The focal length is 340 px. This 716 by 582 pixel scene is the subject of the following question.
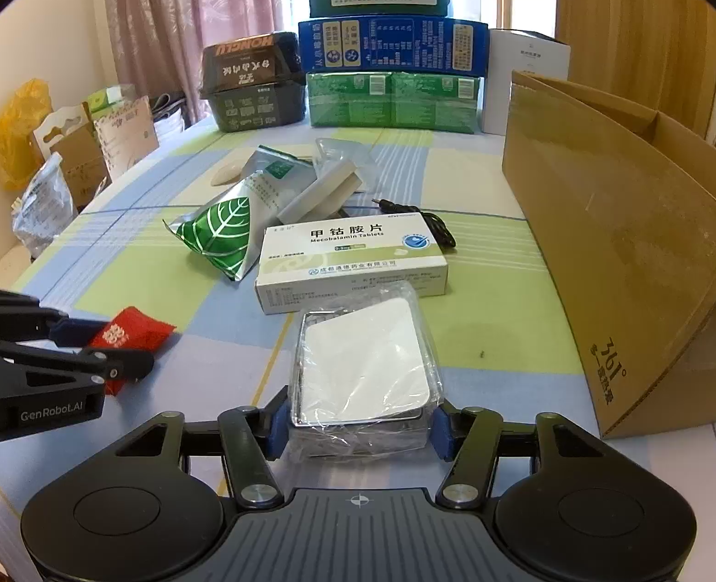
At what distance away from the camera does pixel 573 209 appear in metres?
0.187

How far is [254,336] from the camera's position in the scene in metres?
0.201

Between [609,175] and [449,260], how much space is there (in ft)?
0.434

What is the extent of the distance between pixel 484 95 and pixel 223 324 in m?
0.472

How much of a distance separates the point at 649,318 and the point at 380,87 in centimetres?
46.1

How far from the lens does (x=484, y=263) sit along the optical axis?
0.243 m

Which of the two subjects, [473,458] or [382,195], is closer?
[473,458]

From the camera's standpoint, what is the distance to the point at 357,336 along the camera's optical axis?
0.448 feet

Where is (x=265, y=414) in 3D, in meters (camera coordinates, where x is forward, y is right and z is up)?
(0.099, -0.029, -0.038)

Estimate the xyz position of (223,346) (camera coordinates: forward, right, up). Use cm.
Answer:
(19.6, -8.1, -3.3)

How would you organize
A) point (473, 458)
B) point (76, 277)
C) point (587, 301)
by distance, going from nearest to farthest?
point (473, 458)
point (587, 301)
point (76, 277)

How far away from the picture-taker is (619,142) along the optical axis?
0.122 metres

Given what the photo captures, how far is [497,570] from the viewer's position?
0.116 feet

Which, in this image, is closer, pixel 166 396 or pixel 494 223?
pixel 166 396

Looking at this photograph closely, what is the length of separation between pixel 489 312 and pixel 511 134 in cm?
22.9

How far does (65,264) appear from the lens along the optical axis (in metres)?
0.288

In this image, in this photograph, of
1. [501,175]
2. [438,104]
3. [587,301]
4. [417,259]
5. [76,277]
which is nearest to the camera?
[587,301]

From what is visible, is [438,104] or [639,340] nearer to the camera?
[639,340]

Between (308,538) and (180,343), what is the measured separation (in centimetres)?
18.6

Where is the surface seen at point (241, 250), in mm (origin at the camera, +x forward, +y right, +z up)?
(247, -87, 31)

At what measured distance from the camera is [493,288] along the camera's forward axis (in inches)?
8.80

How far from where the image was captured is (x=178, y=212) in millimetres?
336

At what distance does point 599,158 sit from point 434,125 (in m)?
0.364
